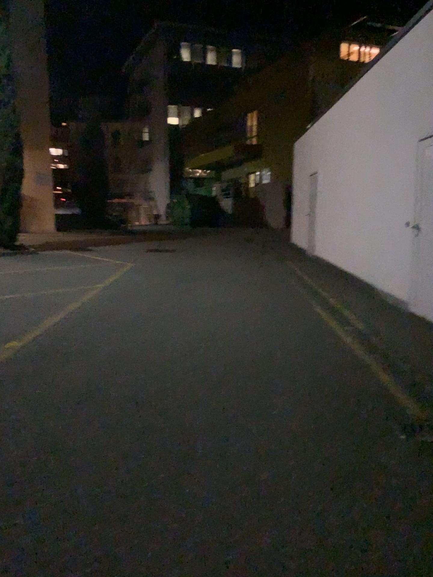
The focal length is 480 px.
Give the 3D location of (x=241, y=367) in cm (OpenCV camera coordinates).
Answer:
(22, 73, 409)

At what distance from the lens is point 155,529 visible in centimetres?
205

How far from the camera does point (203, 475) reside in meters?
2.46

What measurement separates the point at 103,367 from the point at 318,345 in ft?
6.91

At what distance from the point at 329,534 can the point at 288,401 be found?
4.61 ft

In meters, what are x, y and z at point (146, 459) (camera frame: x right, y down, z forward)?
(-0.38, 0.97, 2.59)

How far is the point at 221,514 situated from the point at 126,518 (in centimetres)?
43

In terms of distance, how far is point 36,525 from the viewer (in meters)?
2.06

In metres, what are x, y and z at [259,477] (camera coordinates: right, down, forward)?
(0.23, 1.01, 2.46)

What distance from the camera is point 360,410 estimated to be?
10.9ft

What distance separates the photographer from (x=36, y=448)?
8.82 ft

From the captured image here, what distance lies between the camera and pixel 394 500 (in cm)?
229

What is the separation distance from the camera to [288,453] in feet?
8.98

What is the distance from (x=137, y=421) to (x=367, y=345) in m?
2.62

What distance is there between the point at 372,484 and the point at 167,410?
1380 millimetres

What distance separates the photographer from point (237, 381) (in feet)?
12.4

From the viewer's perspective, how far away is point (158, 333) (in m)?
4.98
